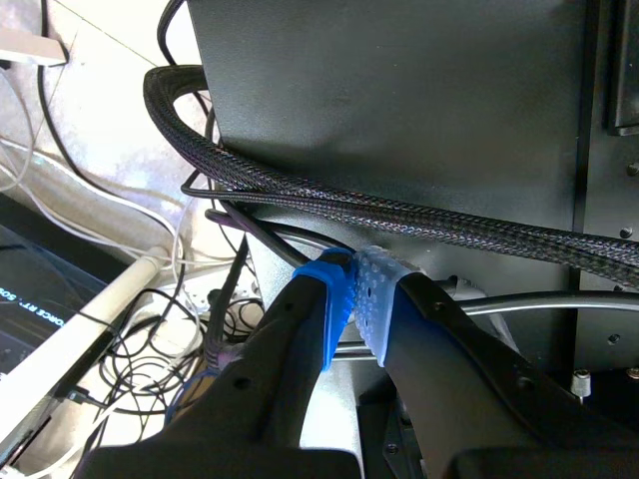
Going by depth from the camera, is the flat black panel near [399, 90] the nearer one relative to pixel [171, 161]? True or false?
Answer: true
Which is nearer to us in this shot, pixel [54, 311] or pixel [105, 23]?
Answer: pixel [105, 23]
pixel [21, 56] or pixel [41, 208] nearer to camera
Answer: pixel [21, 56]
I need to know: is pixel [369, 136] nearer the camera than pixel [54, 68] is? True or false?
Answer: true
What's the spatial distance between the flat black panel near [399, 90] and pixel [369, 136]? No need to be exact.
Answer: 21mm
